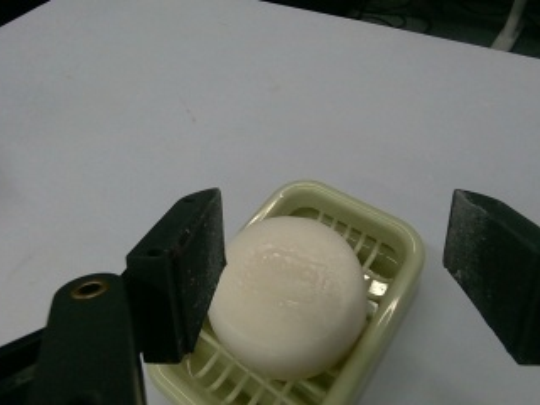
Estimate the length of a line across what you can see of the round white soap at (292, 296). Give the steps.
True size ~ 6.5 cm
Opposite edges: (268, 379), (315, 222)
Size in the image = sqrt((315 - 268)**2 + (379 - 222)**2) = 164 px
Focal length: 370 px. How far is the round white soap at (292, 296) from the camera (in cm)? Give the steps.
Distance from the camera = focal length * true size / size in the image = 370 * 6.5 / 164 = 14.7 cm
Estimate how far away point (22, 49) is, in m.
0.389
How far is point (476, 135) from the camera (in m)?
0.251
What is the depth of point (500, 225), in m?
0.081
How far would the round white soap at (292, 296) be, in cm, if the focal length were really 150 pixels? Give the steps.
Distance from the camera = focal length * true size / size in the image = 150 * 6.5 / 164 = 5.9 cm
